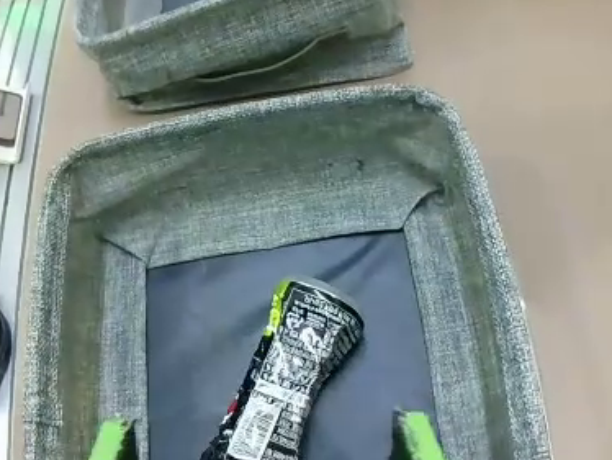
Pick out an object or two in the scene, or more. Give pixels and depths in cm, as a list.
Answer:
- black can (282, 382): 28.2 cm

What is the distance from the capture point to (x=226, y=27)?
1.159 feet

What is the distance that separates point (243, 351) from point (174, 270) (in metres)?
0.069

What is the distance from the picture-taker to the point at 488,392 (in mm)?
286

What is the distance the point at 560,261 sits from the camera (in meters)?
0.336

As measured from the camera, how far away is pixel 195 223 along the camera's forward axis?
0.362 m

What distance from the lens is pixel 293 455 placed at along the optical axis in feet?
0.892

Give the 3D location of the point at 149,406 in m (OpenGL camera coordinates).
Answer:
(-0.089, -0.101, -0.319)

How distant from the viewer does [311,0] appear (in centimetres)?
34.7

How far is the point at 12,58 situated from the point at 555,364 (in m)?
0.725

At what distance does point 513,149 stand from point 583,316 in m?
0.120

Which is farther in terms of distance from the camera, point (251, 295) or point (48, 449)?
point (251, 295)

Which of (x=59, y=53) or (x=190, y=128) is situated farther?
(x=59, y=53)

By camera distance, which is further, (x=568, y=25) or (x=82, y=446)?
(x=568, y=25)

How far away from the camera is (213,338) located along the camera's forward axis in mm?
334

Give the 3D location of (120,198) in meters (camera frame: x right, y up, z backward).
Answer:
(-0.110, 0.019, -0.339)

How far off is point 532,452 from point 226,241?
0.711ft

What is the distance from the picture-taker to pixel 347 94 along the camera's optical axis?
29.9 cm
